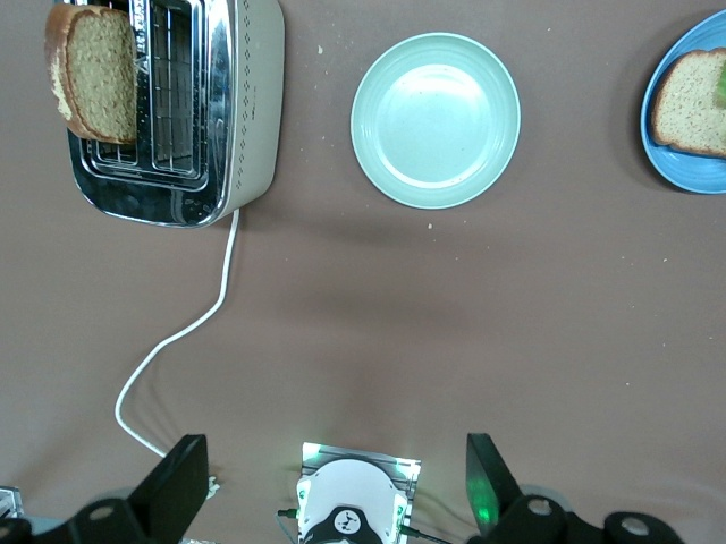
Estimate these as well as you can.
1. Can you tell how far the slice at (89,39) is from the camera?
about 34 cm
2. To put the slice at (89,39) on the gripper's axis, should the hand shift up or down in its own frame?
up
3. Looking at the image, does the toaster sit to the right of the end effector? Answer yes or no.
no
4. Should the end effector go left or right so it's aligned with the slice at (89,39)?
left
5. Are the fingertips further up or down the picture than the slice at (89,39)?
down
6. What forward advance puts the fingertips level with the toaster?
about 22 cm
